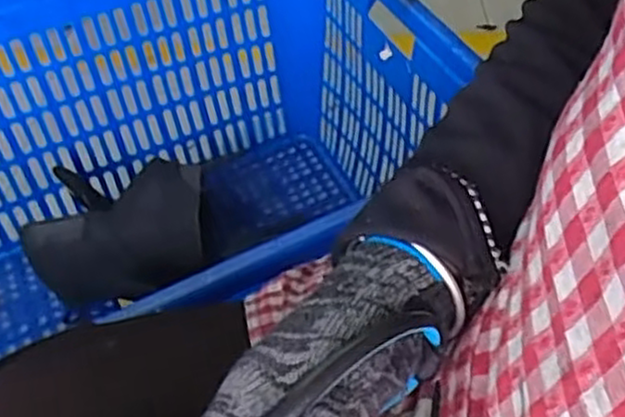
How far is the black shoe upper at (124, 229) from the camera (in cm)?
87.9
